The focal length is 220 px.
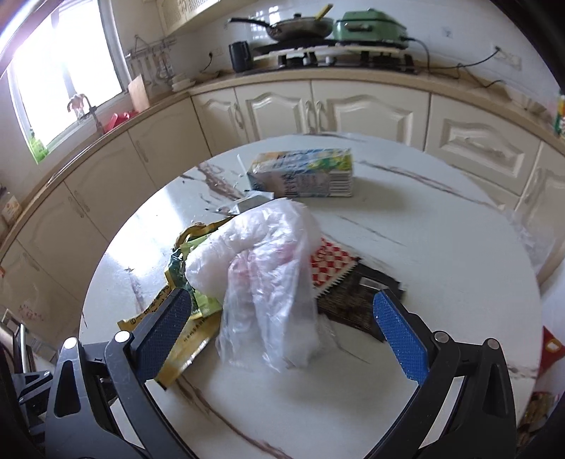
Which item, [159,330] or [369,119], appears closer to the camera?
[159,330]

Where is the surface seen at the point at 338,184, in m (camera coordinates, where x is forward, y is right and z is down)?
(0.226, 0.063, -0.046)

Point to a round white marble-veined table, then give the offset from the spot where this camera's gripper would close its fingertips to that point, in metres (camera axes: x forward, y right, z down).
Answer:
(406, 219), offset (0.070, 0.130, -0.045)

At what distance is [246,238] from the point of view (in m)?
0.142

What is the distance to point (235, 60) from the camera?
112.3 cm

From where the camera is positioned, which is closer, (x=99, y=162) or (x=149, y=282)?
(x=149, y=282)

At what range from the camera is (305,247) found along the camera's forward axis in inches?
5.30

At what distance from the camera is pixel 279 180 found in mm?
239

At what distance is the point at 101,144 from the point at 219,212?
1.004 metres

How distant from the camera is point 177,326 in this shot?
8.3cm

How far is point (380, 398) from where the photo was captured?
3.90 inches

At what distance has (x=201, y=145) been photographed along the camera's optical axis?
123.7 cm

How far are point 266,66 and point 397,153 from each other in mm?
1335

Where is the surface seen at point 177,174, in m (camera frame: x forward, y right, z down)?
(1.185, -0.617, -0.321)

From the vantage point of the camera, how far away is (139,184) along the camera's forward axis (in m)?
0.998

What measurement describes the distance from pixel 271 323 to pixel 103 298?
226 mm

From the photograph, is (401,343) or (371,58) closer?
(401,343)

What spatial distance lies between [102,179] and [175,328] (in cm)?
114.8
